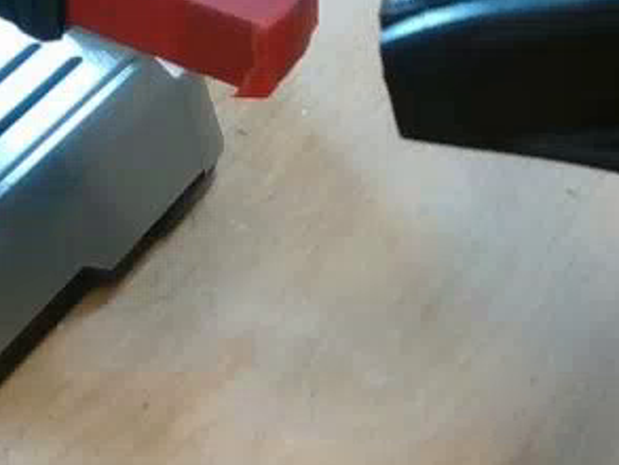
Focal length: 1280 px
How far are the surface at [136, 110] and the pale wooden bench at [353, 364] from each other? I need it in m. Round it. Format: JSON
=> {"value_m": 0.10}
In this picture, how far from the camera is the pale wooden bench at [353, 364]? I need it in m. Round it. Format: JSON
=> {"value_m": 0.38}
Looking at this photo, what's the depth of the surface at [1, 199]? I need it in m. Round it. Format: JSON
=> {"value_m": 0.35}
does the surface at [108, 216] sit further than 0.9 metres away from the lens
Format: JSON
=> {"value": false}
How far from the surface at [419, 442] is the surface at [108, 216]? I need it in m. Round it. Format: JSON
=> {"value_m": 0.11}
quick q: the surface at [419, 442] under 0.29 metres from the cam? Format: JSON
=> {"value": false}
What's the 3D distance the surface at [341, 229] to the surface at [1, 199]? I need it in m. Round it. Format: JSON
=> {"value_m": 0.13}
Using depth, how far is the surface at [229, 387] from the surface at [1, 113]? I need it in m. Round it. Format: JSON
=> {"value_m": 0.11}
